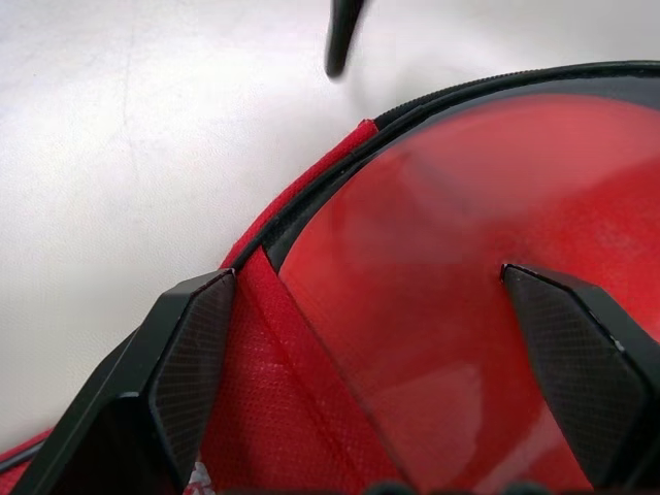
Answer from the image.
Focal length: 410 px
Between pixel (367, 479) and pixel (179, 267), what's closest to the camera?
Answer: Pixel (367, 479)
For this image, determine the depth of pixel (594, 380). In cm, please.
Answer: 6.8 cm
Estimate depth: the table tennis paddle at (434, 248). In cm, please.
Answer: 10.5 cm
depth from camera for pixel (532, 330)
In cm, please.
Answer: 8.6 cm
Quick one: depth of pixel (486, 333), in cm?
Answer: 9.7 cm
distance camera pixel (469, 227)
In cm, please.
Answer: 10.8 cm
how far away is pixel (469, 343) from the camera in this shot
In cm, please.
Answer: 9.6 cm
